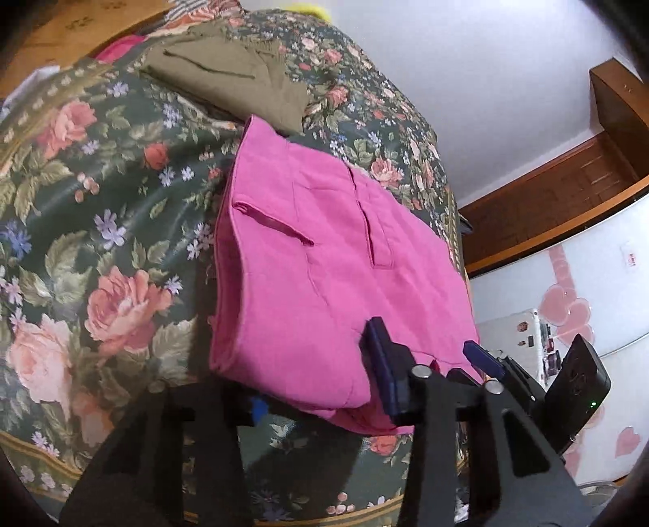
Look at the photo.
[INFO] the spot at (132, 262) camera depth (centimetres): 12.4
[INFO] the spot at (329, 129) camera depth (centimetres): 32.3
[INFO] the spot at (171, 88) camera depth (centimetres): 16.5
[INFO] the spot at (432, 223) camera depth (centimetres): 42.3
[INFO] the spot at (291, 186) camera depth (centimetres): 14.4
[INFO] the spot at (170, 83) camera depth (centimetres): 16.0
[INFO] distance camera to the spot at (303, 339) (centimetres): 8.2
